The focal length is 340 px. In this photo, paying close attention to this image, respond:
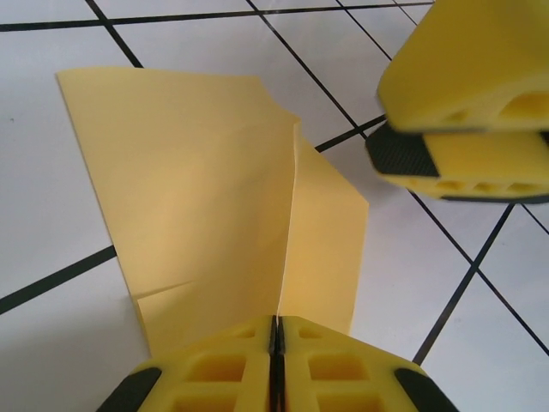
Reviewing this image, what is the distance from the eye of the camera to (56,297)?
9.5cm

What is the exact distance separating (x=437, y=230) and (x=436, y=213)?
12 mm

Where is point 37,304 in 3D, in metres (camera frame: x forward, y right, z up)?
(0.092, -0.065, -0.026)

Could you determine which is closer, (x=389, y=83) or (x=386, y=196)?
(x=389, y=83)

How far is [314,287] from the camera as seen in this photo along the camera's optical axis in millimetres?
133

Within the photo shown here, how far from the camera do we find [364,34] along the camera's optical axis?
0.889 feet

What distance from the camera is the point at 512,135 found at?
0.11 metres

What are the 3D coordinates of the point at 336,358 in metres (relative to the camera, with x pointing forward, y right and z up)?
(0.071, 0.013, -0.032)

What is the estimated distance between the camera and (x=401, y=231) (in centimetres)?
17.3

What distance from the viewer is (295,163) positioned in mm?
163

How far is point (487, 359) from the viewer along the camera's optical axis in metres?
0.16

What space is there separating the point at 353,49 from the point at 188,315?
0.736 feet

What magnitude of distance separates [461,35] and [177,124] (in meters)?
0.11

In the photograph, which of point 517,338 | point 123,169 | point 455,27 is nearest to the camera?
point 455,27

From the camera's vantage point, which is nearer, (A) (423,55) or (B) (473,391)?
(A) (423,55)

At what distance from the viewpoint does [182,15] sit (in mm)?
181

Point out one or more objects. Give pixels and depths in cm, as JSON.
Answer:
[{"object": "sheet", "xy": [206, 190], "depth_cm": 13.4}]

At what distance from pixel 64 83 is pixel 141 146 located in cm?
3.8
